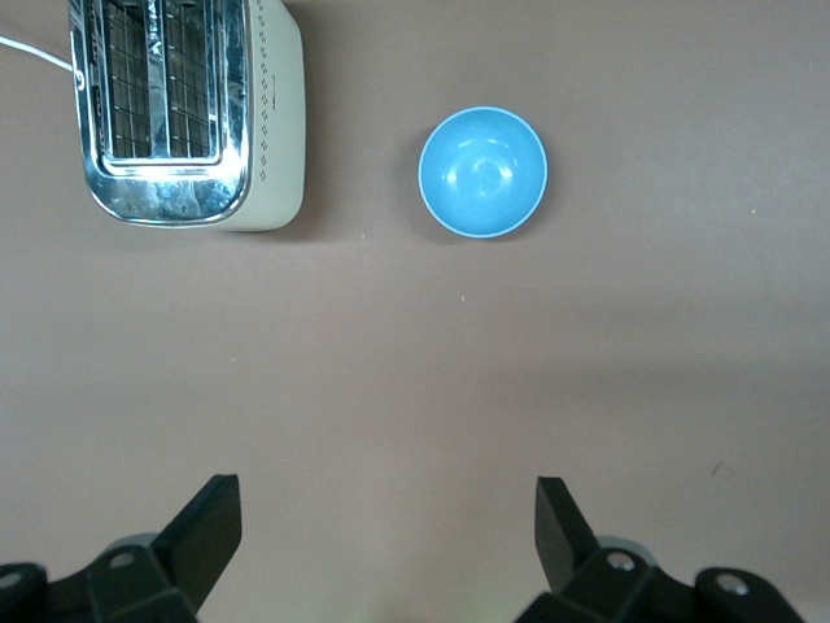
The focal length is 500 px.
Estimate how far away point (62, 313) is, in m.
0.640
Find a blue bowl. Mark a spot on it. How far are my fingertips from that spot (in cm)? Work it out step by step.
Where the fingertips would meet: pixel (387, 507), depth ≈ 16.4 cm
Blue bowl: pixel (483, 169), depth ≈ 55.9 cm
Forward = object depth - fingertip depth = 55.9 - 16.4 = 39.5 cm
Right of the fingertips ≈ 8.2 cm
Down from the fingertips ≈ -22.7 cm
Straight-line distance = sqrt(forward^2 + right^2 + down^2) = sqrt(39.5^2 + 8.2^2 + (-22.7)^2) = 46.3 cm
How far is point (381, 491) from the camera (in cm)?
64.0
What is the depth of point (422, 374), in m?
0.615
